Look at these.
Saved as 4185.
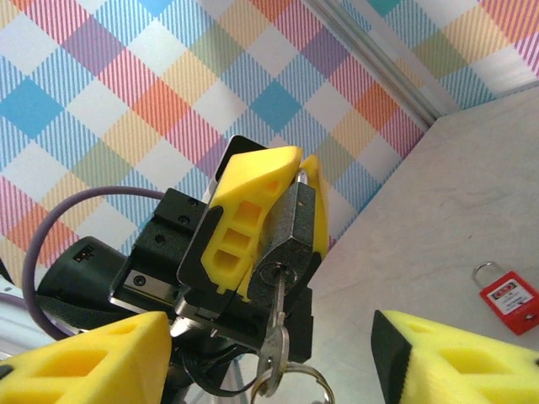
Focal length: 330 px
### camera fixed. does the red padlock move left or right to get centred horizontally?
Left.

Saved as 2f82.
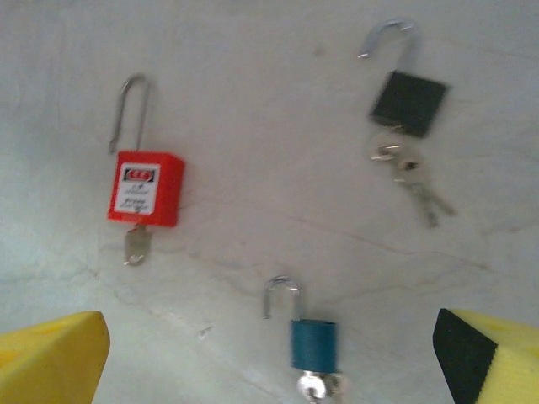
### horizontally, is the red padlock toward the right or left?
Left.

